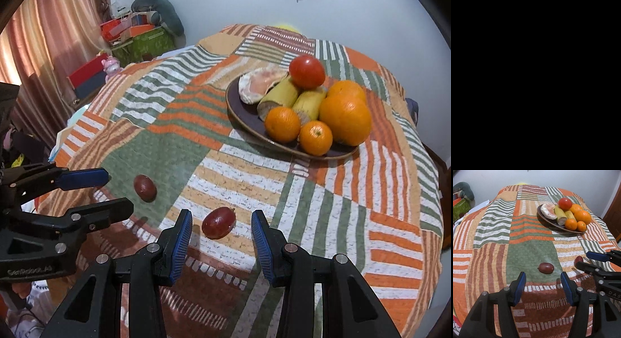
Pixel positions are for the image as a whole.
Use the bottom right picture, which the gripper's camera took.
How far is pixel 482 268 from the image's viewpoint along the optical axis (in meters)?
0.134

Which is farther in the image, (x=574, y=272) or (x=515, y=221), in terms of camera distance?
(x=515, y=221)

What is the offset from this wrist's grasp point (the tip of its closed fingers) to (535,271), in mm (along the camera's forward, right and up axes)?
(15, -15, 1)

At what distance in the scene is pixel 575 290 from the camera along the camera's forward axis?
0.071 m

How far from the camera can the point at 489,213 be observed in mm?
213

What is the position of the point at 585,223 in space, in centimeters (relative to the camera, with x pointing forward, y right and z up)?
(21.8, 16.1, 10.4)

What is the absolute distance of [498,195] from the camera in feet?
1.017

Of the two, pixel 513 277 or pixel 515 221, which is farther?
pixel 515 221

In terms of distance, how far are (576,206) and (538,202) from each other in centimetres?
19.3

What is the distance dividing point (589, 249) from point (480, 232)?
327mm

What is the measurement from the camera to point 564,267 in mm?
157

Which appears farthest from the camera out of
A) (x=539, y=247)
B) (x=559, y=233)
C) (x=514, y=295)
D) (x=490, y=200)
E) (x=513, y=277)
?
(x=490, y=200)

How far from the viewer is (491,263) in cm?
13.6

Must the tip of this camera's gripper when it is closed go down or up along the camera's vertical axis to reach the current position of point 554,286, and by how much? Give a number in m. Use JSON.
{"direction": "down", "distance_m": 0.024}

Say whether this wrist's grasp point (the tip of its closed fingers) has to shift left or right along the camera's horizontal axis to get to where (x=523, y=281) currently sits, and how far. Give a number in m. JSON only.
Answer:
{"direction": "left", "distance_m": 0.030}

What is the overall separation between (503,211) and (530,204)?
0.144m

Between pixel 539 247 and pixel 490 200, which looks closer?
pixel 539 247

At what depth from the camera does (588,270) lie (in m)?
0.112

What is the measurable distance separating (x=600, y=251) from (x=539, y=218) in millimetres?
235

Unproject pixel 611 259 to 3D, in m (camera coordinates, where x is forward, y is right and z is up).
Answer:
(0.113, 0.158, -0.014)

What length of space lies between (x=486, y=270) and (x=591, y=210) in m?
2.177

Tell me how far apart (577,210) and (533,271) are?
10.90 inches

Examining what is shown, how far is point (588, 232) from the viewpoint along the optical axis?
0.247 m

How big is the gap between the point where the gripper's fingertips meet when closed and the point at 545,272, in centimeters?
1.1

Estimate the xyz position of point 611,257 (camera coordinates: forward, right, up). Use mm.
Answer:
(111, 154, -7)

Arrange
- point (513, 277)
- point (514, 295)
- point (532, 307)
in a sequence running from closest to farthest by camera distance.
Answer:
point (514, 295) < point (532, 307) < point (513, 277)

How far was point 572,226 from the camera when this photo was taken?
19.3cm
